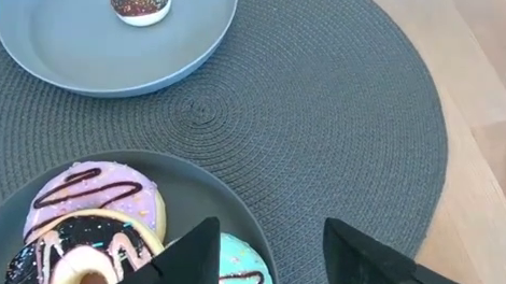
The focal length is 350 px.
Query: Ignoring left-right and up-down, how far ahead of the fingers along the tool axis is the dark plate @ (222, 197)?
Result: 11.6 cm
Query: For the gripper to line up with the light plate @ (72, 52), what vertical move in the gripper's own frame is needed?
Result: up: 5.4 cm
Query: Is the light plate @ (72, 52) beyond where the jaws end up after a 10 cm advance along their pointing direction?
Result: yes
Query: To get my fingers lined up with the dark plate @ (222, 197), which way and how far do I move sideways?
Result: left: 2.5 cm
Query: sideways offset the light plate @ (72, 52) vs gripper
Result: left: 14.7 cm
